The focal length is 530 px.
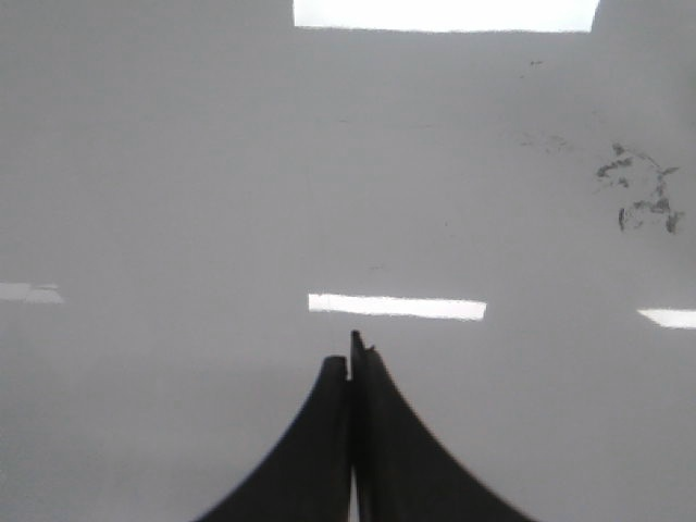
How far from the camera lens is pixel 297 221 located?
35.1 centimetres

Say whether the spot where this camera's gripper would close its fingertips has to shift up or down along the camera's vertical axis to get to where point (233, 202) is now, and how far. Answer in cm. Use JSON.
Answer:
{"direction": "up", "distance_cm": 6.2}

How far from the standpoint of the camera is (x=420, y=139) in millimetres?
359

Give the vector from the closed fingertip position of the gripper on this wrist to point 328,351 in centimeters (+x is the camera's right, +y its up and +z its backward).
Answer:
(-1.3, -3.3, -22.0)

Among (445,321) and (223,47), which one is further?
(223,47)

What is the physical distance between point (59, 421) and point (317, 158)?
230mm

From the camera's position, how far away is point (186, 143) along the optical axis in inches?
14.18

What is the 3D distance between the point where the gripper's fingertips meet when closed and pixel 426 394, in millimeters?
228

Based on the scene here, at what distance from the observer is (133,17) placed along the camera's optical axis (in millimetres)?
374

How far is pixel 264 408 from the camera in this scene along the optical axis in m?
0.332

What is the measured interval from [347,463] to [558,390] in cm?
29.4

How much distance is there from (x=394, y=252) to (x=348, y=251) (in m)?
0.030

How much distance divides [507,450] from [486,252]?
0.121 metres

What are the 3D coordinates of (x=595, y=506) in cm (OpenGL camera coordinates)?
(14.8, -15.2, -31.9)

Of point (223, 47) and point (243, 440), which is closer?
point (243, 440)

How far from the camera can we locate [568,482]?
1.056ft

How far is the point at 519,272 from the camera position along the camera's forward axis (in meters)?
0.344

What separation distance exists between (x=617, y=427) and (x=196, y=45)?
1.204ft

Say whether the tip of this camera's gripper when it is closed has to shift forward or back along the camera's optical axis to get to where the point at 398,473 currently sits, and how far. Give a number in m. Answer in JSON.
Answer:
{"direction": "back", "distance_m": 0.046}

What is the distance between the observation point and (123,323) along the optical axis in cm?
34.2

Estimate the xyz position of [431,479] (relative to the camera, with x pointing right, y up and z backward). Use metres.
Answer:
(0.011, -0.029, -0.069)

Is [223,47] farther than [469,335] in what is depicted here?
Yes

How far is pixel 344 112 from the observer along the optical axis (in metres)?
0.363

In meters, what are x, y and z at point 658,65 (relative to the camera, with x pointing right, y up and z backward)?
(0.213, 0.124, -0.366)

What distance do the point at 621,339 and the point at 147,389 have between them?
296mm
